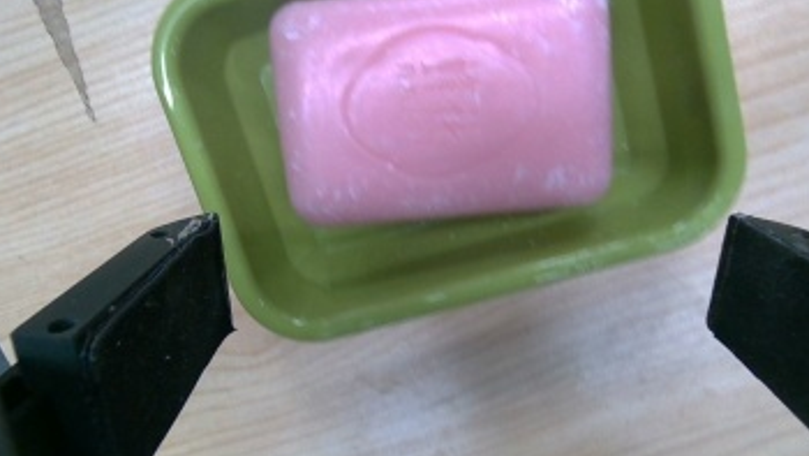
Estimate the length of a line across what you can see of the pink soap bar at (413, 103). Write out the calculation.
True size ≈ 7.4 cm
Edge pixels: (278, 117), (611, 83)
Size in the image = √((611 − 278)² + (117 − 83)²) = 335 px
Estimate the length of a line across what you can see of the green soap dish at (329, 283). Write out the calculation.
True size ≈ 12.5 cm
Edge pixels: (191, 175), (723, 37)
Size in the image = √((723 − 191)² + (175 − 37)²) = 550 px
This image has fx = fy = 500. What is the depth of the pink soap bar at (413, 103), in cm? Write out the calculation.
Depth = focal length × true size / size in the image = 500 × 7.4 / 335 = 11.0 cm
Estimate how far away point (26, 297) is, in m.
0.174
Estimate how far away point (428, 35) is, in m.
0.106
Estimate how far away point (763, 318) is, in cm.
7.8
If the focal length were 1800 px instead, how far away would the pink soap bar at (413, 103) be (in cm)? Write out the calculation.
Depth = focal length × true size / size in the image = 1800 × 7.4 / 335 = 39.8 cm
